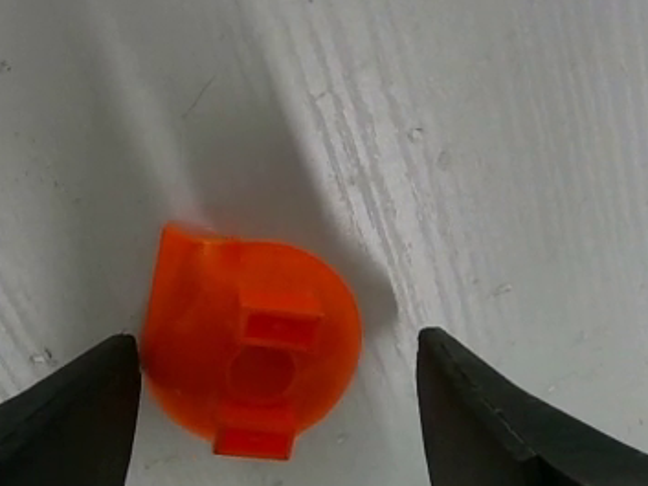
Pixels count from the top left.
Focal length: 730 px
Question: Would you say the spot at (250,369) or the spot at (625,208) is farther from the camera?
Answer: The spot at (625,208).

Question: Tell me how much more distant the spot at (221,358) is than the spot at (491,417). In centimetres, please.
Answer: 4.1 centimetres.

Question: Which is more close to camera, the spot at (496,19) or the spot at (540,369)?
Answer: The spot at (496,19).

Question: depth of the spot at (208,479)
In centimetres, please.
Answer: 16.3 centimetres.

